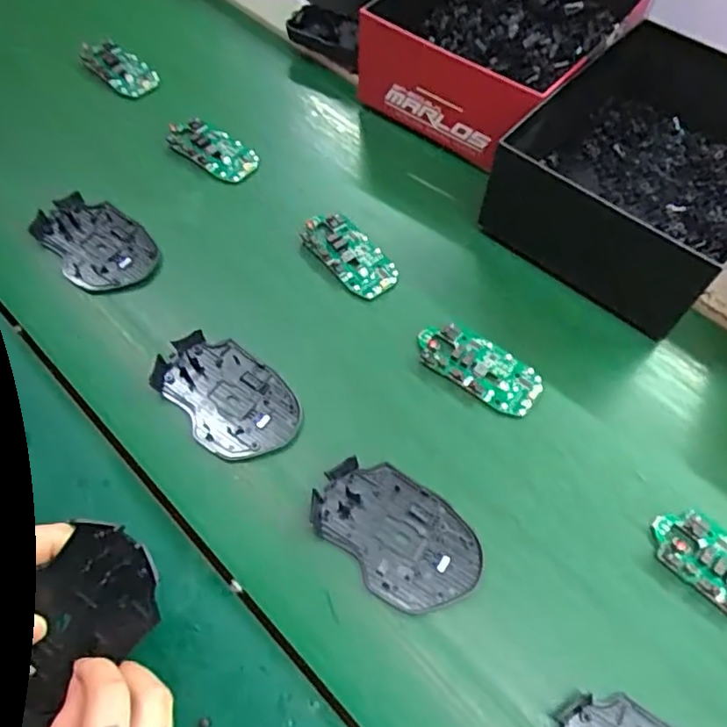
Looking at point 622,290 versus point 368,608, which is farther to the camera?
point 622,290

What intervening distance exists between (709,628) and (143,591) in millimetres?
341

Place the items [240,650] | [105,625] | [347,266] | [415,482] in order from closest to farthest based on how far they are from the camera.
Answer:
1. [105,625]
2. [240,650]
3. [415,482]
4. [347,266]

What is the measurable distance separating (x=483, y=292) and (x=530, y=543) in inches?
8.02

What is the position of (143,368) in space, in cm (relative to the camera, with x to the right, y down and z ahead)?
(-16.9, 0.4, 46.0)

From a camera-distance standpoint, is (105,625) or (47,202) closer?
(105,625)

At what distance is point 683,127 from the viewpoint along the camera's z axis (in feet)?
1.88

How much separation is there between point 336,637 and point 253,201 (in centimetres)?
37.8

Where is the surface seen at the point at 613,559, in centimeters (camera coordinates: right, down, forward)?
(16.6, 13.0, 39.8)

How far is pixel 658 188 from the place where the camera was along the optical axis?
54.7cm

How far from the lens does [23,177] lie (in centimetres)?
54.9

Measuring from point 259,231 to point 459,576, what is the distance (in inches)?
13.19

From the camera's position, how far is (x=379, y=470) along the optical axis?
41.8 cm

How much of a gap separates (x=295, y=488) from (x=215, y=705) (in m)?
0.14

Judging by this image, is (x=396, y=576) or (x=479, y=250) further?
(x=479, y=250)

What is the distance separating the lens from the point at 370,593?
0.38 metres

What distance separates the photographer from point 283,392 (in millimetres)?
451

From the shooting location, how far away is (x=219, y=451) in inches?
16.93

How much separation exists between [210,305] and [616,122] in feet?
1.41

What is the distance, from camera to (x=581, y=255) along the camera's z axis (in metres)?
0.46

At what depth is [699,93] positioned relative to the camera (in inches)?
21.86

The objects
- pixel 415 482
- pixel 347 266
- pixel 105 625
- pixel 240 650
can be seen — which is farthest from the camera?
pixel 347 266

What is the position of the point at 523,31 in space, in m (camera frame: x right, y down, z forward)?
(0.166, -0.345, 0.623)
